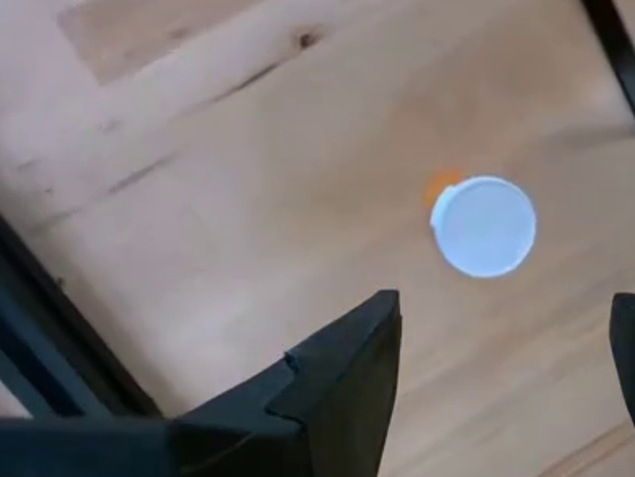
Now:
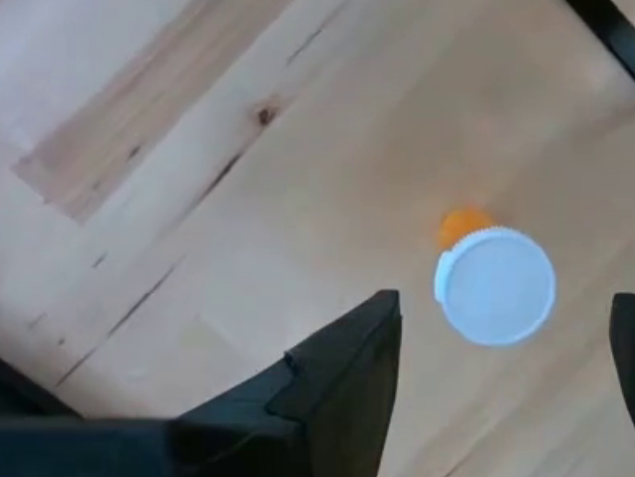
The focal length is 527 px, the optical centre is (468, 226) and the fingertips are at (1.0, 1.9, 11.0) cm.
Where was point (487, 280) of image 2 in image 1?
[480, 221]
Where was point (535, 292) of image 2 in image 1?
[517, 236]
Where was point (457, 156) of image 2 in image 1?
[463, 130]
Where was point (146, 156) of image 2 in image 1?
[186, 42]
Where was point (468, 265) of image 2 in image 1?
[465, 201]
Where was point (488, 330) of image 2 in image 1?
[473, 261]
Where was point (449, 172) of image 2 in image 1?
[451, 142]
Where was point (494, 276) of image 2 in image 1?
[486, 219]
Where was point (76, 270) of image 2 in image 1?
[86, 129]
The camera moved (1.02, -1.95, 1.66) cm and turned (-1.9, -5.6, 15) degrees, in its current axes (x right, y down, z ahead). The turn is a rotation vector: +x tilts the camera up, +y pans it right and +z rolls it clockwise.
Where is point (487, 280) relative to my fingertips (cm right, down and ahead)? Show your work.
In image 1: (480, 221)
Lens distortion: small
With the camera's turn undone = (480, 221) rotated by (1.9, 5.6, -15) degrees = (527, 194)
Parallax in y = 194 - 280 = -86 px
Pixels from centre = 194 - 226 = -32 px
Depth = (focal length * move down - pixels from centre * move ahead) / parallax = (527 * (-1.95) - (-32) * 1.66) / (-86) = (-1027.65 - (-53.12)) / (-86) = -974.53 / (-86) = 11.3 cm
Right of the camera = (x - centre x) * depth / focal length = (487 - 468) * 11.3 / 527 = 0.4 cm
Down from the camera = (y - centre y) * depth / focal length = (280 - 226) * 11.3 / 527 = 1.2 cm
Offset = (right, down, depth) - fingertips = (0.4, 1.2, 11.3) - (1.0, 1.9, 11.0) = (-0.6, -0.7, 0.3) cm
Between the fingers? maybe
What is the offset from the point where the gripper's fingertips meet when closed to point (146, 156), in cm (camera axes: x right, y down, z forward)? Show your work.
In image 1: (186, 42)
Lens distortion: small
With the camera's turn undone = (186, 42) rotated by (1.9, 5.6, -15) degrees = (208, 102)
Parallax in x = 208 - 146 = 62 px
Pixels from centre = 208 - 468 = -260 px
Depth = (focal length * move right - pixels from centre * move ahead) / parallax = (527 * 1.02 - (-260) * 1.66) / 62 = (537.54 - (-431.6)) / 62 = 969.14 / 62 = 15.6 cm
Right of the camera = (x - centre x) * depth / focal length = (146 - 468) * 15.6 / 527 = -9.5 cm
Down from the camera = (y - centre y) * depth / focal length = (156 - 226) * 15.6 / 527 = -2.1 cm
Offset = (right, down, depth) - fingertips = (-9.5, -2.1, 15.6) - (1.0, 1.9, 11.0) = (-10.5, -4.0, 4.6) cm
Between the fingers? no
